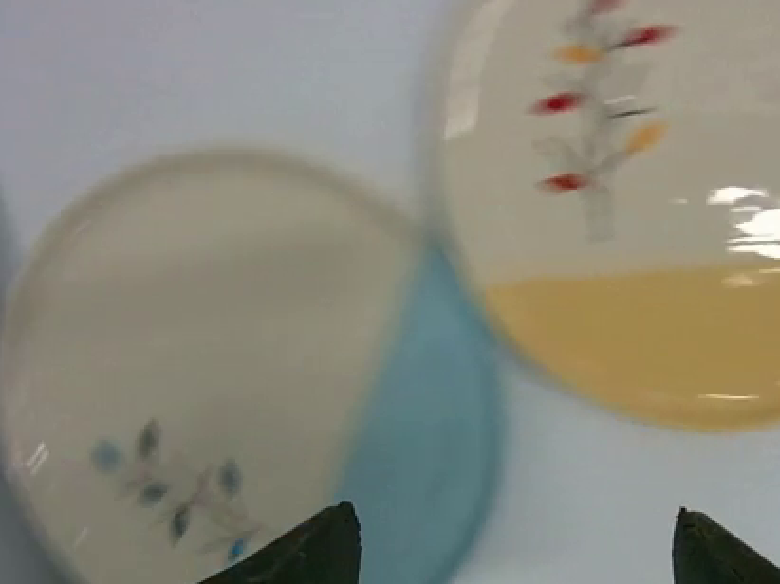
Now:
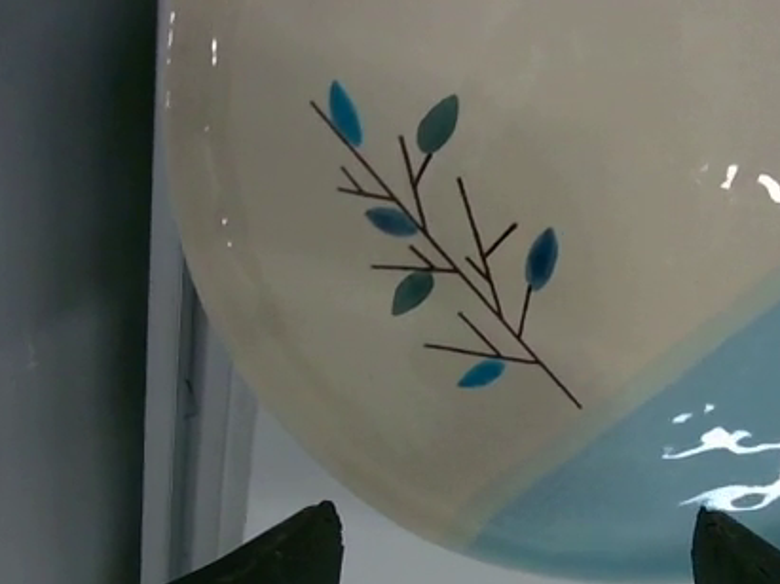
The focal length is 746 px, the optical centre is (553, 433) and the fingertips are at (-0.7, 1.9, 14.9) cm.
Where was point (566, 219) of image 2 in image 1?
[236, 449]
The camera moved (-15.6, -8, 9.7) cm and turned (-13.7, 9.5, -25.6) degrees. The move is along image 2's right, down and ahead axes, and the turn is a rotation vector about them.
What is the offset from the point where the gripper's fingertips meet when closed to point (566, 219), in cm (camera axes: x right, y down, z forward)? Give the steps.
In image 1: (236, 449)
Lens distortion: small
Corrected for the turn = (236, 449) rotated by (13.7, -9.5, 25.6) degrees = (132, 76)
Disparity in x = 132 - 566 = -434 px
Pixels from centre = 132 - 553 = -421 px
Depth = (focal length · move right - pixels from centre · move ahead) / disparity = (746 · (-15.6) - (-421) · 9.7) / (-434) = (-11637.6 - (-4083.7)) / (-434) = -7553.9 / (-434) = 17.4 cm
Right of the camera = (x - centre x) · depth / focal length = (566 - 553) · 17.4 / 746 = 0.3 cm
Down from the camera = (y - centre y) · depth / focal length = (219 - 433) · 17.4 / 746 = -5.0 cm
From the fingertips = (right, down, depth) - fingertips = (0.3, -5.0, 17.4) - (-0.7, 1.9, 14.9) = (1.0, -6.9, 2.5) cm
Would closing now pinch that exact spot? no
